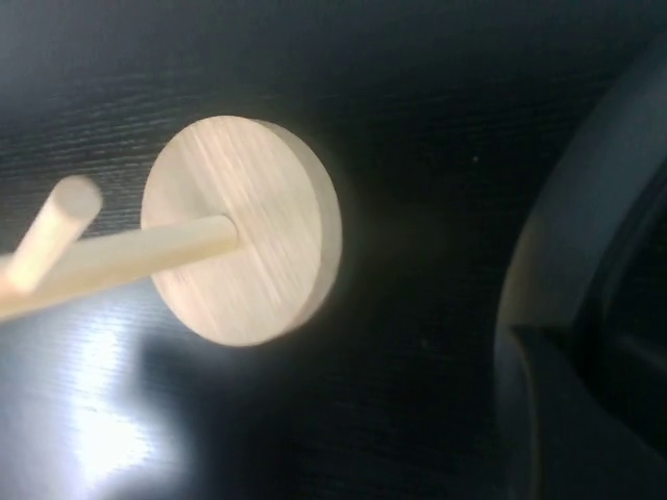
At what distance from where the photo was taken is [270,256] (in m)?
0.324

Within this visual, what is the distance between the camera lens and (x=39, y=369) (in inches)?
17.79

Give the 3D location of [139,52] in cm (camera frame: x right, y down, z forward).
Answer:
(-11.0, -12.1, 37.5)

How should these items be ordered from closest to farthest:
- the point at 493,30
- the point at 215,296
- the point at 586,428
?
the point at 586,428 < the point at 493,30 < the point at 215,296

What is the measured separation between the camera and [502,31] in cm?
26.2

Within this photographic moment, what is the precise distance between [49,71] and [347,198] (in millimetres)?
242

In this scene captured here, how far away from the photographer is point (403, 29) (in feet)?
0.938

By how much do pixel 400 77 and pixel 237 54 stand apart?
0.322 ft

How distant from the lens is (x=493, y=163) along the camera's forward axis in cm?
27.0

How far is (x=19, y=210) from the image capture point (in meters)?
0.451

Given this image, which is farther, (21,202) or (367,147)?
(21,202)

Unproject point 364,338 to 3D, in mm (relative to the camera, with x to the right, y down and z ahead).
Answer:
(19, 40, 311)

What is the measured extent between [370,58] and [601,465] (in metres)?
0.258

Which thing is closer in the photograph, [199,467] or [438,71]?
[438,71]

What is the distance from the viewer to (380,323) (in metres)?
0.306

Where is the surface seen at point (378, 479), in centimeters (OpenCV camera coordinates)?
(2.7, 11.1, 31.4)

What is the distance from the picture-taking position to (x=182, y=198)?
13.80 inches

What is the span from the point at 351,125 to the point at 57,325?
262mm

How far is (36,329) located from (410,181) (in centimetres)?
30.3

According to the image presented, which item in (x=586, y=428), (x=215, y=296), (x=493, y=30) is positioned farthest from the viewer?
(x=215, y=296)

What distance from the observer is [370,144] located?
30.0cm

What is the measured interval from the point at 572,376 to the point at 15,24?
0.460m

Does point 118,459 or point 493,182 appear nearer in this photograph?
point 493,182
